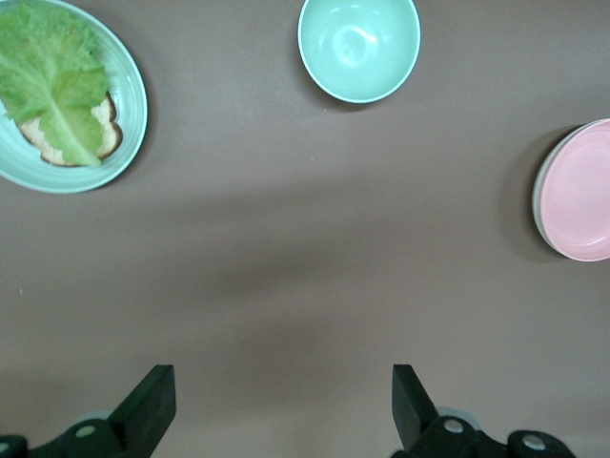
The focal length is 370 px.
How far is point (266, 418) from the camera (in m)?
0.556
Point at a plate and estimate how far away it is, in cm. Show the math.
Location: (570, 202)
Edge pixels: (571, 133), (571, 258)
Apparent size = 258 - 133 = 125 px
Physical size ≈ 18.0 cm
Distance from the camera = focal length × physical size / apparent size = 370 × 18.0 / 125 = 53.3 cm
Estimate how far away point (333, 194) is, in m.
0.485
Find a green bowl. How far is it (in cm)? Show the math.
Location: (358, 45)
Edge pixels: (300, 51), (417, 51)
Apparent size = 417 - 300 = 117 px
Physical size ≈ 13.0 cm
Distance from the camera = focal length × physical size / apparent size = 370 × 13.0 / 117 = 41.1 cm
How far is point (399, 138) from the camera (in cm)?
47.9
